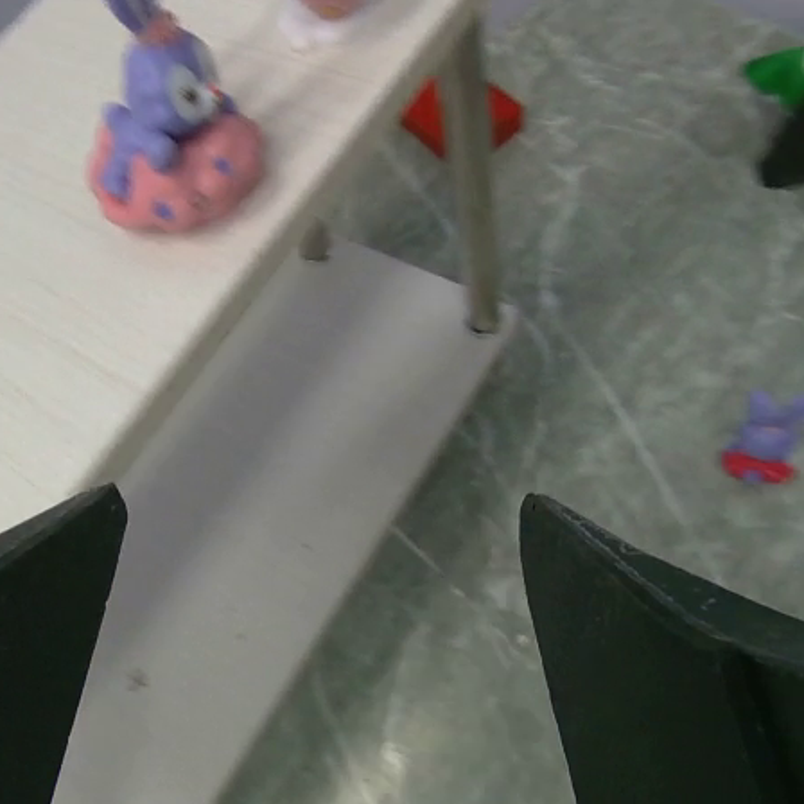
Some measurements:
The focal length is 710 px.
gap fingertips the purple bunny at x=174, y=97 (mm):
137
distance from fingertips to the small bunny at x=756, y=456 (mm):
435
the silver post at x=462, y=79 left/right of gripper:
right
